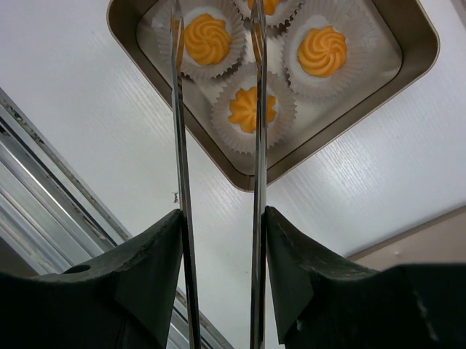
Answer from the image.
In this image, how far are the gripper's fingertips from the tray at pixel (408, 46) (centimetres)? That's about 21.3 centimetres.
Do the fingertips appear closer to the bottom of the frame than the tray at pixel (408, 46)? Yes.
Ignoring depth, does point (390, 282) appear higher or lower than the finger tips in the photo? In the photo, point (390, 282) appears lower than the finger tips.
